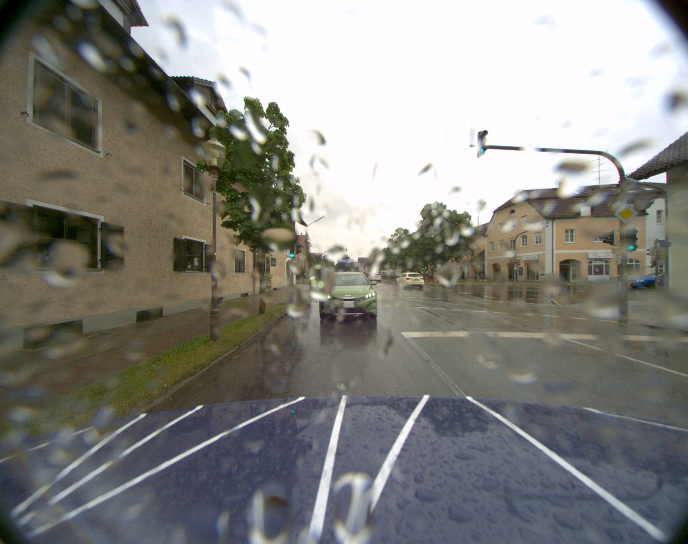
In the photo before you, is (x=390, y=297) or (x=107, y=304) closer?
(x=107, y=304)

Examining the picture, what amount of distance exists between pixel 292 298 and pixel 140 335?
8090mm

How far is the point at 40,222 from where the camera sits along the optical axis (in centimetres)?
491

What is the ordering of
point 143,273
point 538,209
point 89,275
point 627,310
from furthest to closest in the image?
point 538,209
point 627,310
point 143,273
point 89,275

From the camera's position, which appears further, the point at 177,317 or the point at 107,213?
the point at 177,317

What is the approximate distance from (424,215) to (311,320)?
36.5m

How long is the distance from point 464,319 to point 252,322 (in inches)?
277

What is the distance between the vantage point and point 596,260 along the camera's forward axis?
2934 cm

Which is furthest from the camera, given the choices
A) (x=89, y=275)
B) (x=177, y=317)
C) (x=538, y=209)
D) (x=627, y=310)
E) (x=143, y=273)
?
(x=538, y=209)

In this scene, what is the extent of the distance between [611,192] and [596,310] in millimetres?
35857

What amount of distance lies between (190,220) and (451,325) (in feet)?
32.6

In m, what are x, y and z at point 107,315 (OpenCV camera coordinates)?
(-6.02, 1.04, 6.12)

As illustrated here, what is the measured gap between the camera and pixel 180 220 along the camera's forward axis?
8673 mm

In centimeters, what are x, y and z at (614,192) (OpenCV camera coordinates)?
(3571, -1089, 3211)

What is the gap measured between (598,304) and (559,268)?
22855 mm

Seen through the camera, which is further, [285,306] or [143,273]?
[285,306]

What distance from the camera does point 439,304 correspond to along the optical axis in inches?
466

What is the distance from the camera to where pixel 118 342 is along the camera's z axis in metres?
5.66

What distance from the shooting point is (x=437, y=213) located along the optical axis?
126 feet

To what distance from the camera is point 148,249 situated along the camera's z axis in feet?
24.1

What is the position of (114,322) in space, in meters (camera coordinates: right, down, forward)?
(-6.02, 1.25, 6.30)

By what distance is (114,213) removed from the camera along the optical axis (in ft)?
20.7

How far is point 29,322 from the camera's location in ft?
15.3
